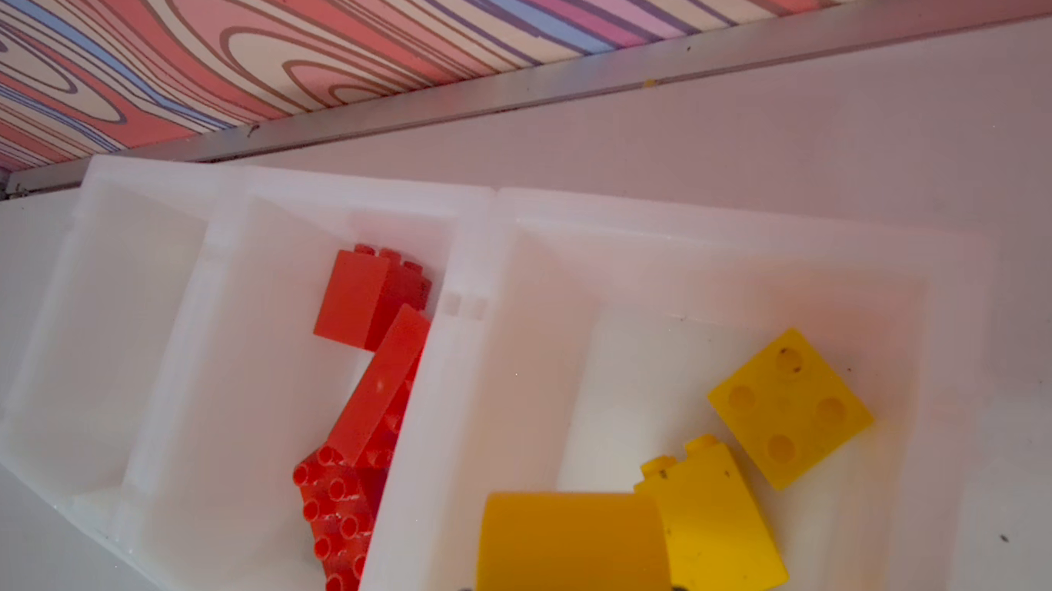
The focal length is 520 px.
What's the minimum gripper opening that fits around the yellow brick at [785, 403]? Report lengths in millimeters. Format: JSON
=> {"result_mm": 32}
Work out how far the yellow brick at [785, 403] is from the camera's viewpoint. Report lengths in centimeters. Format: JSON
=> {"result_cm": 14.6}
